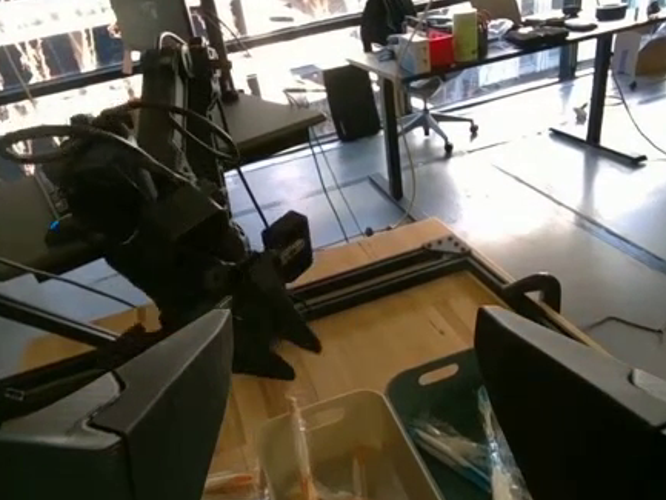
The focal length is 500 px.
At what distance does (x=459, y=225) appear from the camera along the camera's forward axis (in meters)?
2.604

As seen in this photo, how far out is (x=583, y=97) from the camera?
3.886 metres

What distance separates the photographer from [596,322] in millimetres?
1873

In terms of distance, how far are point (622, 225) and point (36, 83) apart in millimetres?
3548

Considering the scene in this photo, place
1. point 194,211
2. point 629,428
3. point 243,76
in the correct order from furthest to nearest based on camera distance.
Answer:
1. point 243,76
2. point 194,211
3. point 629,428

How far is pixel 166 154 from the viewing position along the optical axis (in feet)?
1.484

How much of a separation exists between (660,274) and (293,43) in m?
2.660

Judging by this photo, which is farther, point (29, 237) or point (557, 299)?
point (29, 237)

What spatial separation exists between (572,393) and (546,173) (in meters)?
3.183

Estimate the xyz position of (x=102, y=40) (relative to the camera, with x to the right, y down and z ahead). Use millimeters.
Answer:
(-1527, -1383, 3184)

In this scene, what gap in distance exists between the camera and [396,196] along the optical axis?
289.5 cm

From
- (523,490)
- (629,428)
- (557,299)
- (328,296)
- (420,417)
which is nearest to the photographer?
(629,428)

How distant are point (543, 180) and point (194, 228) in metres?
2.899

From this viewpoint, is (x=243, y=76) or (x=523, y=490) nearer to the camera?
(x=523, y=490)

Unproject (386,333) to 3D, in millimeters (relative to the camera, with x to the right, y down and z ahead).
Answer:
(76, 119, 719)

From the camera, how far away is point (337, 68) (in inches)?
135.14

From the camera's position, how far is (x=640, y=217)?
95.63 inches

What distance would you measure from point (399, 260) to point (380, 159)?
269.4 cm

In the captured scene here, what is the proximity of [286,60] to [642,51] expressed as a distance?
280.8 cm

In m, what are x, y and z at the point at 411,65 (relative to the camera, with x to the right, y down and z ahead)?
(0.360, -0.853, 2.288)

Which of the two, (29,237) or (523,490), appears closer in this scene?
(523,490)

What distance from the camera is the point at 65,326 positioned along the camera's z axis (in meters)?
0.644

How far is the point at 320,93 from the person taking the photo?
3.640m
